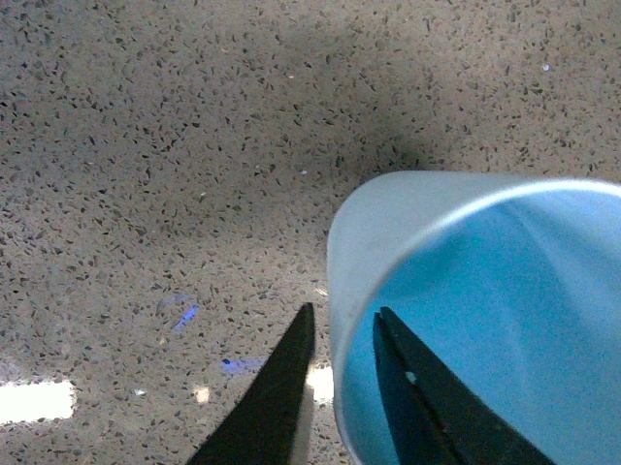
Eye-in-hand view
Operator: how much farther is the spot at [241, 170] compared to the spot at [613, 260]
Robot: 5.1 centimeters farther.
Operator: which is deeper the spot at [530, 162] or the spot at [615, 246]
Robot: The farther one is the spot at [530, 162].
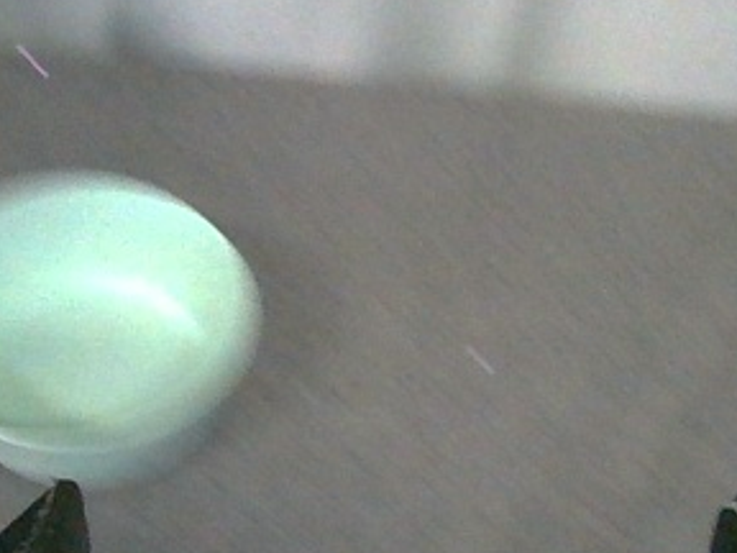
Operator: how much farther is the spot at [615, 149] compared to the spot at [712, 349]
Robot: 10.4 centimeters farther.
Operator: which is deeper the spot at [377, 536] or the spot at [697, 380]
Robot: The farther one is the spot at [697, 380].
